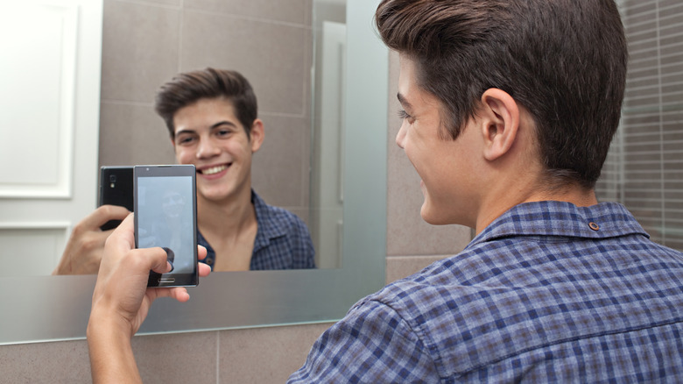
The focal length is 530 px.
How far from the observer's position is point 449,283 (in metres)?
0.43

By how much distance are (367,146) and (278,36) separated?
26cm

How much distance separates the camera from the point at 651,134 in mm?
1101

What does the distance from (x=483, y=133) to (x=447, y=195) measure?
0.27 feet

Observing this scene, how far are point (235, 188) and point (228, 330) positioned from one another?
0.79 ft

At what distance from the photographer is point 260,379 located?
914 millimetres

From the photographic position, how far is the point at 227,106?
872mm

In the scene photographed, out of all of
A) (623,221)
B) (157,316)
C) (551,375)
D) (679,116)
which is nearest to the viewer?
(551,375)

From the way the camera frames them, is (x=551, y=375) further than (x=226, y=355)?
No

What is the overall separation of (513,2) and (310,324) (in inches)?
26.1

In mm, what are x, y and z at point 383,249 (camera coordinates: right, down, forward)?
(82, 110, 1017)

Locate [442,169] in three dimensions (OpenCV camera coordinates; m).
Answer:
(0.10, -0.02, 0.54)

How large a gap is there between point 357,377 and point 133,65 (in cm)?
62

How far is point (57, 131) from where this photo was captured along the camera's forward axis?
0.78 meters

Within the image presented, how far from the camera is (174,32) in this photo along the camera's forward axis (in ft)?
2.75

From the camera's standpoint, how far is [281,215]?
3.03ft

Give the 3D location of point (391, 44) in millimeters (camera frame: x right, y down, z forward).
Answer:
(54, -159, 570)

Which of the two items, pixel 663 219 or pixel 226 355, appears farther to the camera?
pixel 663 219

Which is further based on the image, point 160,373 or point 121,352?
point 160,373

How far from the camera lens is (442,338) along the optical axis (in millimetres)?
391

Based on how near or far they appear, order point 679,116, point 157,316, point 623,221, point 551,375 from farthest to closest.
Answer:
point 679,116, point 157,316, point 623,221, point 551,375

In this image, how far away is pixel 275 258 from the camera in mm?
932

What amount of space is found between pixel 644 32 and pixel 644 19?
0.09 ft
